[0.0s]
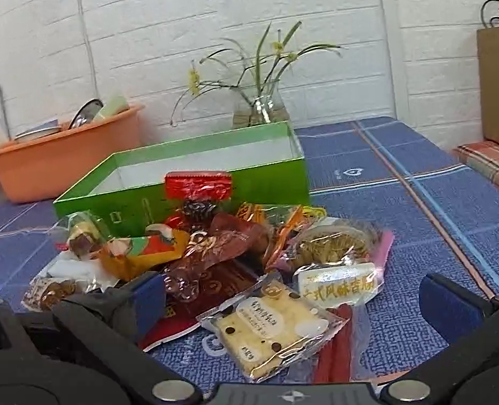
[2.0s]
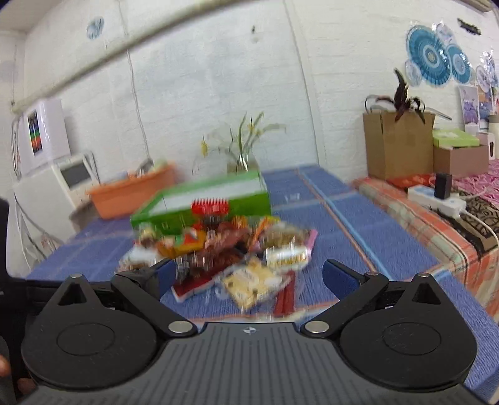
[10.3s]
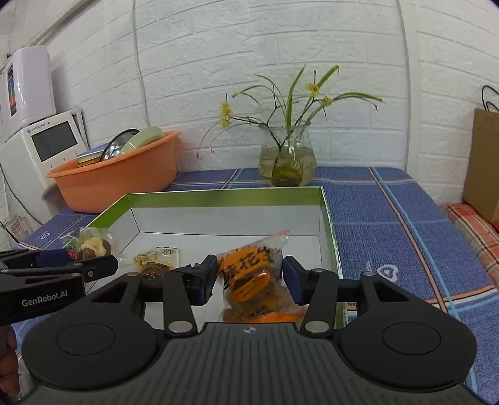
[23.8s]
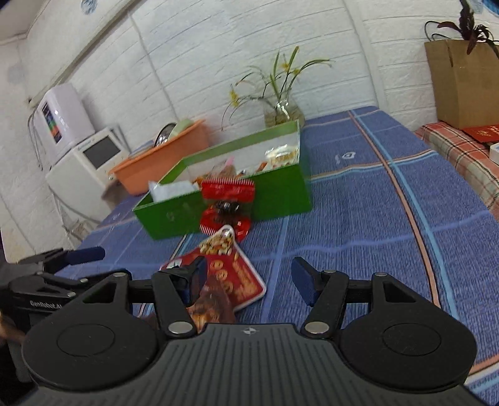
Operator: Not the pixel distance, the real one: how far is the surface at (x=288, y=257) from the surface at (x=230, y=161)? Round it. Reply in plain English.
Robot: Best guess: 18 cm.
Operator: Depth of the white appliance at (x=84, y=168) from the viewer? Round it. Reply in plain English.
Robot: I'd estimate 70 cm.
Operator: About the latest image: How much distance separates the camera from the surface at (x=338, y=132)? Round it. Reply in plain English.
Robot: Estimated at 50 cm.
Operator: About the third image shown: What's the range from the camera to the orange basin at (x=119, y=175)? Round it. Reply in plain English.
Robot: Approximately 36 cm.
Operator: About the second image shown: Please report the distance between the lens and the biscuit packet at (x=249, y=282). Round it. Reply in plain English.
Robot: Looks like 26 cm.
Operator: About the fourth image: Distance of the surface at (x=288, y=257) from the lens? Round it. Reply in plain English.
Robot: Roughly 24 cm from the viewpoint.
